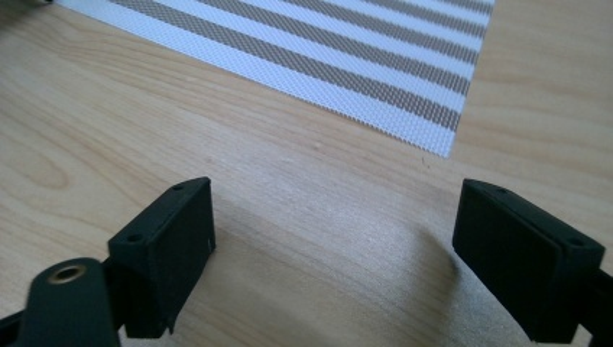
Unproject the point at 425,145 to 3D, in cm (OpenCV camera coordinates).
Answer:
(4.8, -1.1, 12.7)

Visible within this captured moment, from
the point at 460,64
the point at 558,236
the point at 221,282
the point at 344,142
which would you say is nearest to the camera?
the point at 558,236

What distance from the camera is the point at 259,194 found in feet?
0.371

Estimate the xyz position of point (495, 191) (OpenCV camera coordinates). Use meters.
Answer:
(0.048, 0.005, 0.079)

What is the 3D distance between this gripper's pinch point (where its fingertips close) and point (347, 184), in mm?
8

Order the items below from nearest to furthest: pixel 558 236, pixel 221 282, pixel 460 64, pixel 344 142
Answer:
pixel 558 236 < pixel 221 282 < pixel 344 142 < pixel 460 64

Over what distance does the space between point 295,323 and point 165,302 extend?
1.71 inches

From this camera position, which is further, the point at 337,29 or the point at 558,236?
the point at 337,29

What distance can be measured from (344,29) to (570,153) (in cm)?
11.5

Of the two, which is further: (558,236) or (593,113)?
(593,113)

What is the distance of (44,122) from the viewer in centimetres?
12.5

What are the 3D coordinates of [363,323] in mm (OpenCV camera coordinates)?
(17, 45, 94)

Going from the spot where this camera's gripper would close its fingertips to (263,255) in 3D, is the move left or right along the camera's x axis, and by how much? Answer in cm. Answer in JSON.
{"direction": "left", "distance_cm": 2.3}

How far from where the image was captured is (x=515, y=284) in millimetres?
69

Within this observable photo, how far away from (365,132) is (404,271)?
0.056 m

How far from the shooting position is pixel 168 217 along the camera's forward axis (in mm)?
66

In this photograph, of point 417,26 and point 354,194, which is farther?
point 417,26

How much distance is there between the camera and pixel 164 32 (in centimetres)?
15.4

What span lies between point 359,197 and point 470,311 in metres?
0.050

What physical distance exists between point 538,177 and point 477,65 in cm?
6.2

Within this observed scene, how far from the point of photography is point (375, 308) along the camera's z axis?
96mm

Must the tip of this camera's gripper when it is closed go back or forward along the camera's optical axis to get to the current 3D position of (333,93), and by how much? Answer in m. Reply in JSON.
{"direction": "forward", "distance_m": 0.026}

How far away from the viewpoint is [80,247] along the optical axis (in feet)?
0.331

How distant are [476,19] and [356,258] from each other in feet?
0.496

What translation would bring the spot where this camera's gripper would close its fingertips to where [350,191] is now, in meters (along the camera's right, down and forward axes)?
(0.007, 0.000, 0.003)

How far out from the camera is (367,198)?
11.4 centimetres

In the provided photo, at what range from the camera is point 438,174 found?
0.395ft
